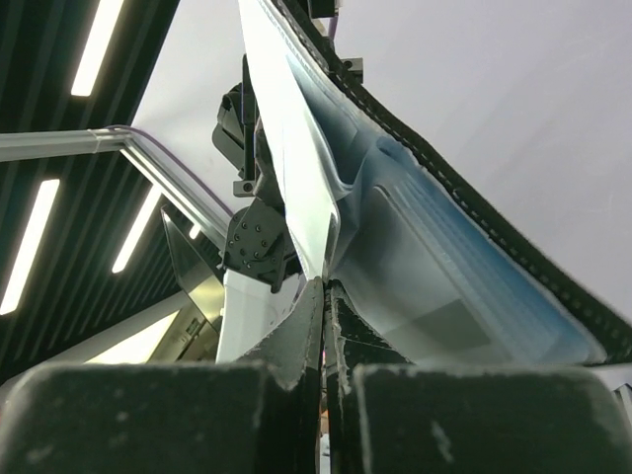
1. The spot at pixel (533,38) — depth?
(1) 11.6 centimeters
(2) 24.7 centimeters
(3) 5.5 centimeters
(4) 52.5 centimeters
4
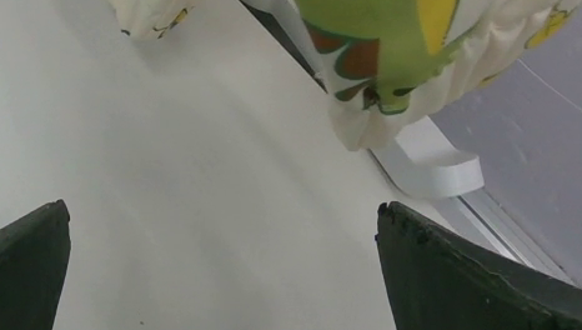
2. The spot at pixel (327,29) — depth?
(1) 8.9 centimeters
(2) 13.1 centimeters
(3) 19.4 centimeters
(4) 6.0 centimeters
1
